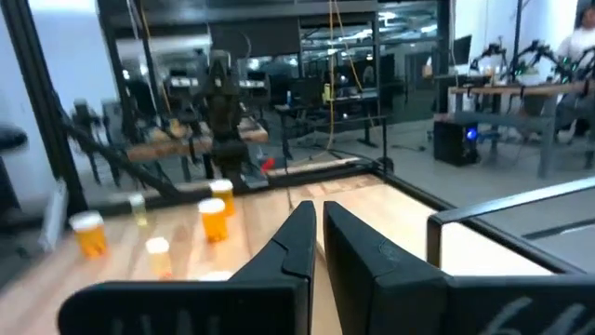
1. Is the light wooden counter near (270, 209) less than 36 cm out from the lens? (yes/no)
no
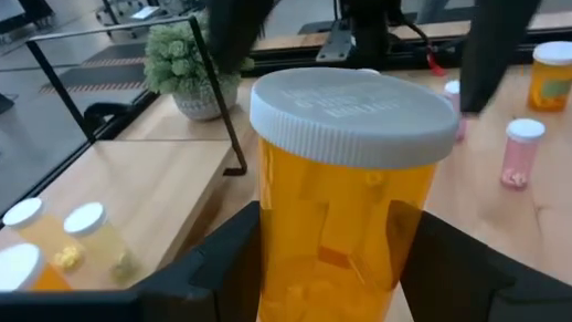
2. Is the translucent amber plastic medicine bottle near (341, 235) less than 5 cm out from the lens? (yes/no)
no
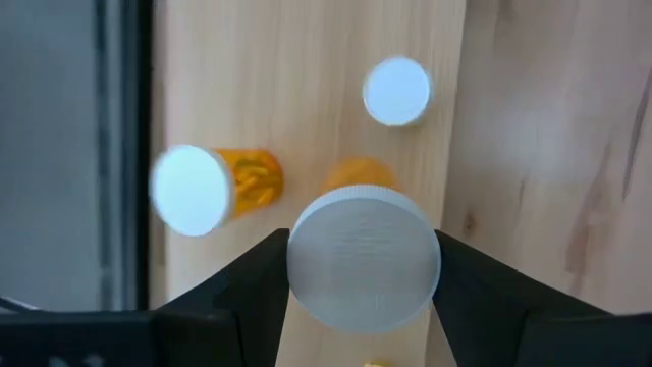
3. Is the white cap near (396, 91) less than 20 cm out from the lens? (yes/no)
yes
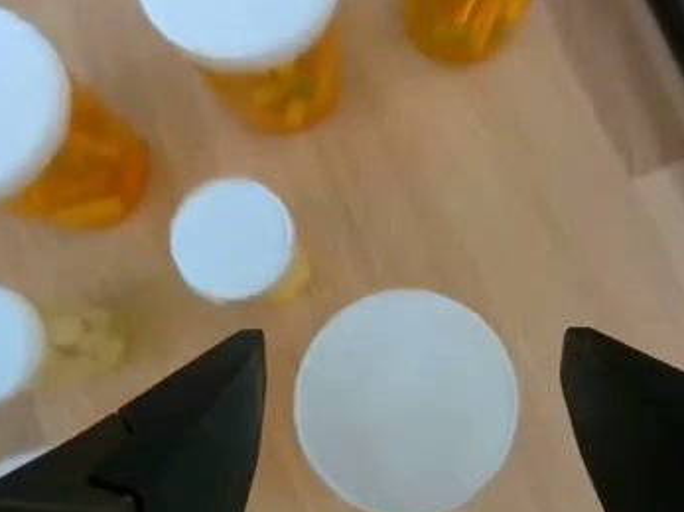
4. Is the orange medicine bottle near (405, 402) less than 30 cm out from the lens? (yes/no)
yes
